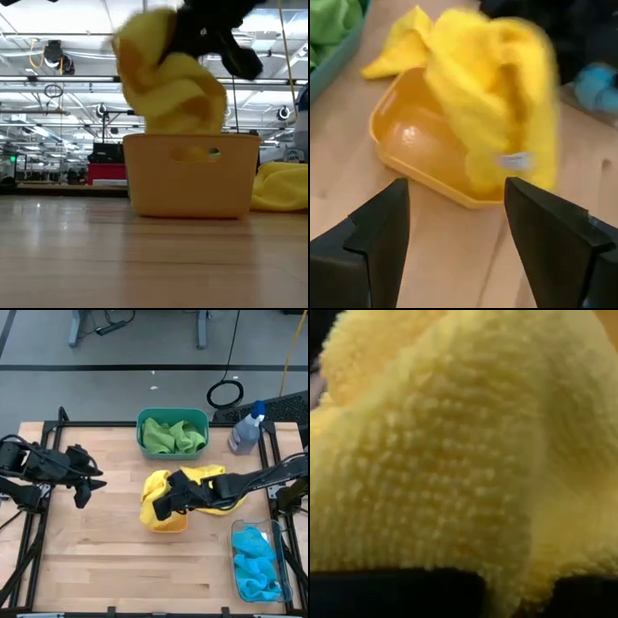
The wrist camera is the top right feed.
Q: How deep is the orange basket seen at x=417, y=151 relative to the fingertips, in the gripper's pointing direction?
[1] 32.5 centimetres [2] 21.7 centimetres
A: [1]
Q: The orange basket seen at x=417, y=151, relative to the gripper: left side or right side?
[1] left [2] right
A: [1]
